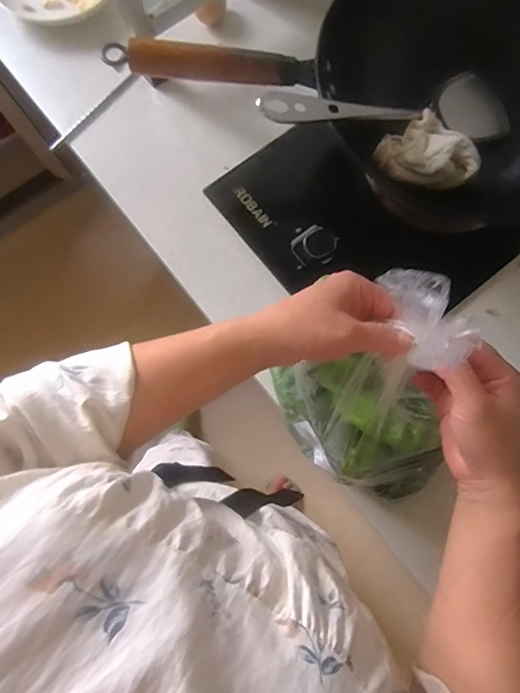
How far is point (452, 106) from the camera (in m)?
0.481
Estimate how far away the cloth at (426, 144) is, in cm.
52.6
